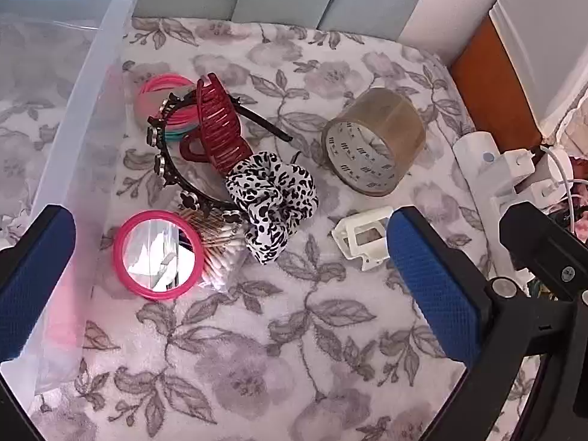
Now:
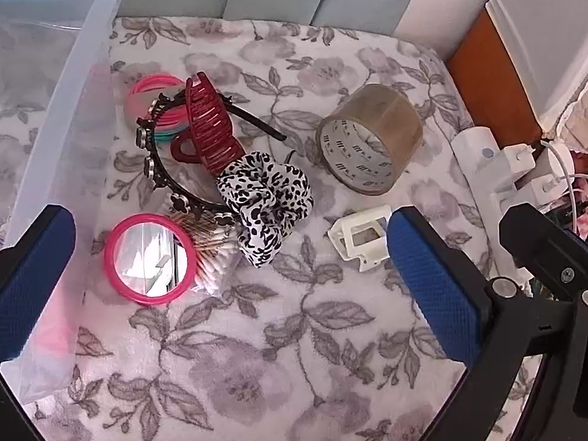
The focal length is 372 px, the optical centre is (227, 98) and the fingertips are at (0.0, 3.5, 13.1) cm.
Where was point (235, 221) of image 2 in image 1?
[243, 219]
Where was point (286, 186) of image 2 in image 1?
[292, 185]
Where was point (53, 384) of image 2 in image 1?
[59, 377]
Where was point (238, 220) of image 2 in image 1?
[246, 217]
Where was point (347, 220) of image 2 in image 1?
[351, 220]
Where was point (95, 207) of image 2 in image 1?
[104, 204]
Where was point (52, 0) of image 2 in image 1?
[66, 0]
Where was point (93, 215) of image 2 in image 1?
[103, 211]
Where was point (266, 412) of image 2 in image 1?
[269, 407]
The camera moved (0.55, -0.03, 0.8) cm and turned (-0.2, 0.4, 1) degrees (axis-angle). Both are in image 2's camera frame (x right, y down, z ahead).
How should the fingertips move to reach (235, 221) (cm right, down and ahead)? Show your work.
Same point in image 1: (243, 219)
Lens distortion: small
With the camera's turn undone = (243, 219) rotated by (0.2, -0.4, -1) degrees = (242, 217)
Disparity in x = 242 - 235 = 7 px, too small to triangulate
Depth ≈ 27.4 cm
Right of the camera ≈ 0.6 cm
Down from the camera ≈ 9.5 cm
Offset = (right, down, depth) - fingertips = (0.6, 9.5, 27.4) - (0.0, 3.5, 13.1) = (0.6, 6.0, 14.3) cm
Would the fingertips close on that exact spot? no
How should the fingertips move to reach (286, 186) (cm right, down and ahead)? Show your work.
Same point in image 1: (292, 185)
Lens distortion: small
With the camera's turn undone = (292, 185) rotated by (0.2, -0.4, -1) degrees = (291, 182)
Disparity in x = 291 - 286 = 5 px, too small to triangulate
Depth ≈ 28.2 cm
Right of the camera ≈ 4.6 cm
Down from the camera ≈ 6.9 cm
Offset = (right, down, depth) - fingertips = (4.6, 6.9, 28.2) - (0.0, 3.5, 13.1) = (4.6, 3.4, 15.1) cm
Would the fingertips close on that exact spot? no
